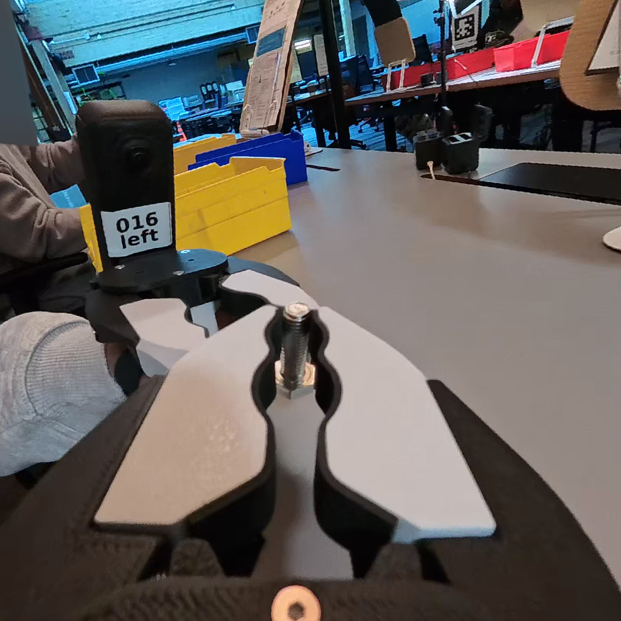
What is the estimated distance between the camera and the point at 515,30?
7.629 feet

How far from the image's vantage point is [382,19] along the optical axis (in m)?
2.568

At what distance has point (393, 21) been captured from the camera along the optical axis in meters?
2.500

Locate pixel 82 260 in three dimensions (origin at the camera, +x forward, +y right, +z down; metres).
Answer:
(0.946, -0.541, -0.114)

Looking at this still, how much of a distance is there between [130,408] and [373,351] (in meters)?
0.060

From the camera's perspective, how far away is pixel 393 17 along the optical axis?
98.58 inches

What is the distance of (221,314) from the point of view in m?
0.226

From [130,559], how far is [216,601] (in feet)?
0.054

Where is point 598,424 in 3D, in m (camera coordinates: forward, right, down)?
(0.223, 0.158, 0.064)

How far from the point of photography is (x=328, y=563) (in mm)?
185

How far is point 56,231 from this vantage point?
0.904 m

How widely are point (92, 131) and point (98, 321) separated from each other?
0.091 meters

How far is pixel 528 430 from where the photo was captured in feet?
0.749

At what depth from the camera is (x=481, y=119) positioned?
0.695m

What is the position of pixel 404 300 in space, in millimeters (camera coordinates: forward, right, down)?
(384, 88, -7)
